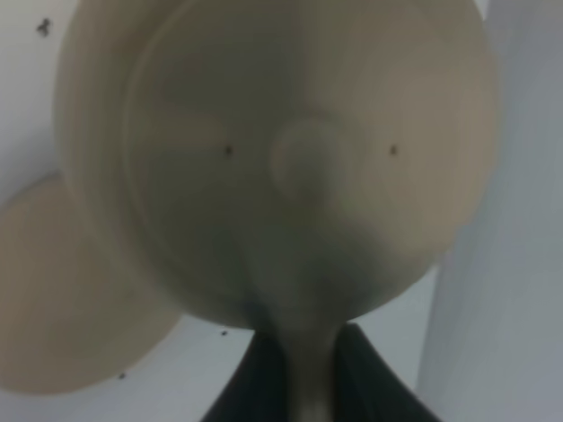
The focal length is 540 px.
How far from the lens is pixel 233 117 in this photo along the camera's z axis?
104 millimetres

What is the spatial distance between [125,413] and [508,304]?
32.3 centimetres

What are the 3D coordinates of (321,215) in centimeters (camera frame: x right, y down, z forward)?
(0.8, 0.1, 10.8)

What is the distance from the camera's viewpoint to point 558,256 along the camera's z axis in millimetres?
421

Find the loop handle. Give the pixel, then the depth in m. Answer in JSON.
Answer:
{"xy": [310, 382], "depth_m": 0.111}

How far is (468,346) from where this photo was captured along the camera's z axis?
0.473 meters

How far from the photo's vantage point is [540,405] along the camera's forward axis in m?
0.464

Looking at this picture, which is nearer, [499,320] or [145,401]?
[145,401]

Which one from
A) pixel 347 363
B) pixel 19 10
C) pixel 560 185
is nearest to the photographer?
pixel 347 363

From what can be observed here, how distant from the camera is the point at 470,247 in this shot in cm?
41.6

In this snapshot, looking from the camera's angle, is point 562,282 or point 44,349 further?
point 562,282

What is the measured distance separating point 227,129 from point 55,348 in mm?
171

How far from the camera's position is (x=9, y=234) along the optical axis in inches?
7.97

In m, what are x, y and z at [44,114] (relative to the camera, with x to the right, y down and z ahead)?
(-0.086, -0.035, 0.198)

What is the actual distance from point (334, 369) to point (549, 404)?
431mm

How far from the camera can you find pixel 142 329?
0.257 metres

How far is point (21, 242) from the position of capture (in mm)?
206
